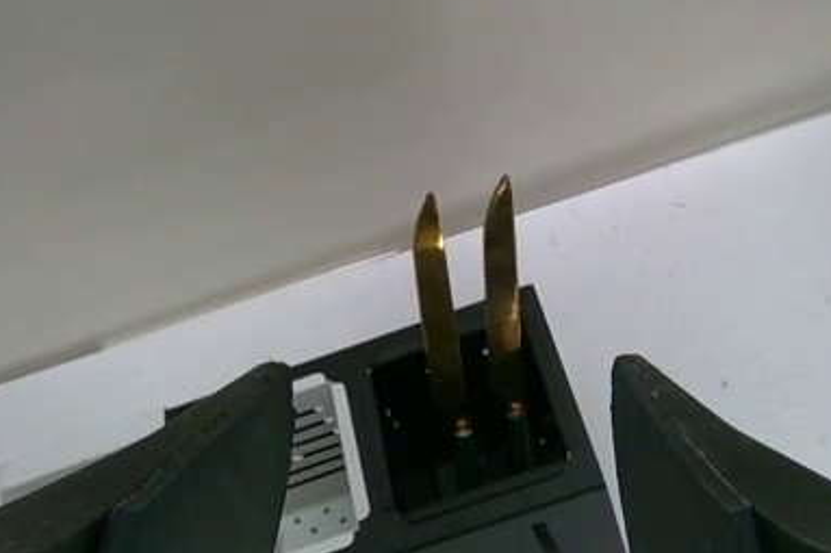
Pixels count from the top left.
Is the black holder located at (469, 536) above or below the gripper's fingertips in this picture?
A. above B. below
B. below
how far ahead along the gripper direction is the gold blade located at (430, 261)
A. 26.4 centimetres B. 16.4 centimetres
B. 16.4 centimetres
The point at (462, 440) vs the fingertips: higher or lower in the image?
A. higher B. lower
B. lower
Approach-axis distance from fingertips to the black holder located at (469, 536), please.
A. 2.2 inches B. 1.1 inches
A. 2.2 inches
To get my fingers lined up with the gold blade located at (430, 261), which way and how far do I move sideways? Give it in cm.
left by 1.6 centimetres
